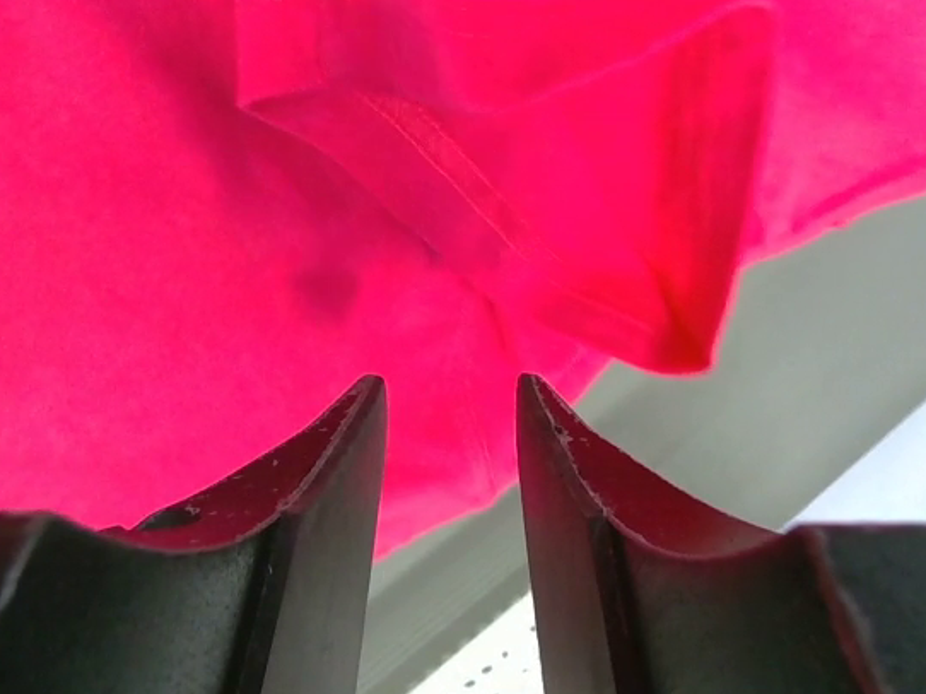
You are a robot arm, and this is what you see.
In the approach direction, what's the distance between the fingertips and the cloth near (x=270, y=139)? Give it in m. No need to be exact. 0.03m
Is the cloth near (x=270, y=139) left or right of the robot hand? left
